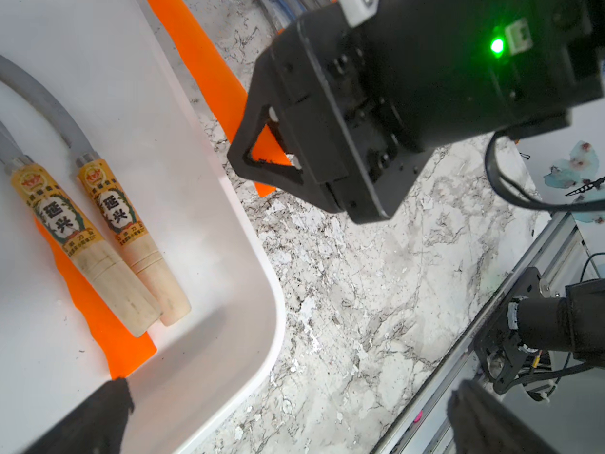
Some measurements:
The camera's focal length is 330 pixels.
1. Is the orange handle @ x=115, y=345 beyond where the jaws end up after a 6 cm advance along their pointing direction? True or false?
true
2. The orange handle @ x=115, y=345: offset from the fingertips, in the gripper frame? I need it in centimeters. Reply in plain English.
The gripper should go 11.5 cm left, 9.4 cm down and 9.9 cm forward.
